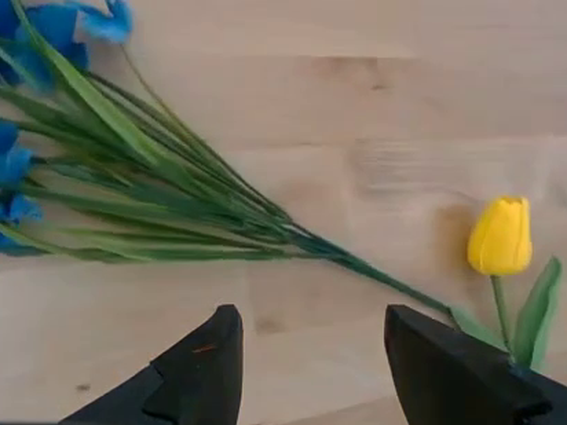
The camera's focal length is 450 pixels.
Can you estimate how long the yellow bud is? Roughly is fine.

0.04 m

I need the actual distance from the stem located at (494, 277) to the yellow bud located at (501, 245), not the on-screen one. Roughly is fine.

0.04 m

